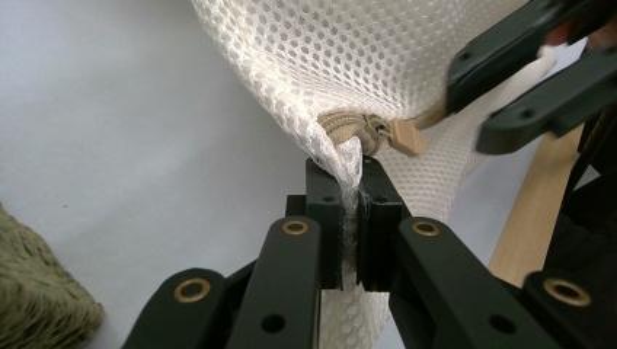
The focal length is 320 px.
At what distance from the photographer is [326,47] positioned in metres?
0.103

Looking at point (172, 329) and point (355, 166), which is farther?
point (355, 166)

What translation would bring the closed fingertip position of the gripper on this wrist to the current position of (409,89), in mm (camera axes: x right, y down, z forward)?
(30, -41, 14)

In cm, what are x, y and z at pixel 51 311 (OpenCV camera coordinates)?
(-5.6, 3.1, 6.9)

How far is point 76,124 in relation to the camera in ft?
0.474

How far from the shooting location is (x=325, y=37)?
101 mm

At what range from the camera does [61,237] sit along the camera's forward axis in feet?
0.415

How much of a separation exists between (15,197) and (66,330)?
72 millimetres

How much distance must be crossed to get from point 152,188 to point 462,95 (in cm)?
13.5

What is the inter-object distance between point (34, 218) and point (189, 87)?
9.2 cm

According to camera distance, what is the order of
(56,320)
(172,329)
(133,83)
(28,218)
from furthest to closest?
1. (133,83)
2. (28,218)
3. (56,320)
4. (172,329)

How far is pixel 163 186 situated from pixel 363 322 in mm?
106

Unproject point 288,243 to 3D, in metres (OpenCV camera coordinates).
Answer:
(-0.004, 0.015, 0.067)

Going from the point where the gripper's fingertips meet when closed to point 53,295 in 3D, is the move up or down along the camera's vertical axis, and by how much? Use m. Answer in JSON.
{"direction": "down", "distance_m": 0.021}

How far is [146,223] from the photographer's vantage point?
0.457 ft

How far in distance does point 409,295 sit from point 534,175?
0.902ft

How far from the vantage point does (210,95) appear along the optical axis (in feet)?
0.570

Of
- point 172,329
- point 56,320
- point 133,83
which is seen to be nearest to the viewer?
point 172,329

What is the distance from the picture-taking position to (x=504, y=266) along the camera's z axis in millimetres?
224

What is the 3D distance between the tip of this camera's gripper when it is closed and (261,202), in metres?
0.060

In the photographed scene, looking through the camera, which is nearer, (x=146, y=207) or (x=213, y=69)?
(x=146, y=207)

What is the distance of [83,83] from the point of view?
152 millimetres

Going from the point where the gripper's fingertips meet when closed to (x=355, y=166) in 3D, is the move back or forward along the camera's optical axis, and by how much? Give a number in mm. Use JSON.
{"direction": "back", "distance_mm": 25}

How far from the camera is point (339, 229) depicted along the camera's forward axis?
0.265ft

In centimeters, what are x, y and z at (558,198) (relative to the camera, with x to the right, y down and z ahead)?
(22.3, 2.2, 27.8)

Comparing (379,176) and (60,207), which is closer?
(379,176)

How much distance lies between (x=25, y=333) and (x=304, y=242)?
0.061 meters
